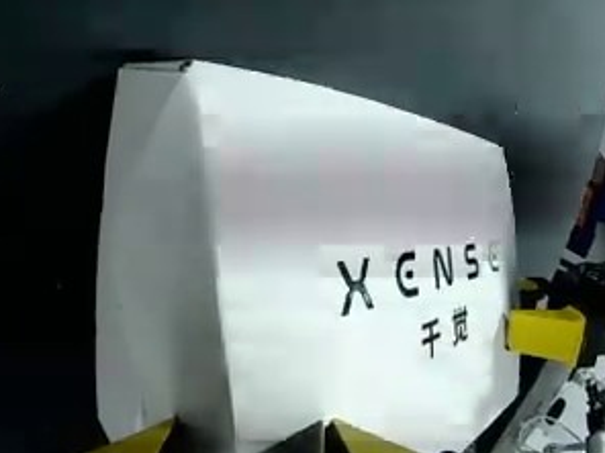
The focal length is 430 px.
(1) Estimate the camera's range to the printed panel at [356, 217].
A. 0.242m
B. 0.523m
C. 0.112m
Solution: C. 0.112m
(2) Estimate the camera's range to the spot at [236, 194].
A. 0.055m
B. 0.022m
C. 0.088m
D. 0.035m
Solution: C. 0.088m
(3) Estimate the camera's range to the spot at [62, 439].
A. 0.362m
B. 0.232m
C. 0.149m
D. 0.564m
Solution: C. 0.149m
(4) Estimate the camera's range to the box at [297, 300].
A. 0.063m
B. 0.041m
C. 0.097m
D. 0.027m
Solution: C. 0.097m
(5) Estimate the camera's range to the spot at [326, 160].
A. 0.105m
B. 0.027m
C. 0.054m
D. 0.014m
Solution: A. 0.105m
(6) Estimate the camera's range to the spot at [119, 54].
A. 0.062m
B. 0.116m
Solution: B. 0.116m
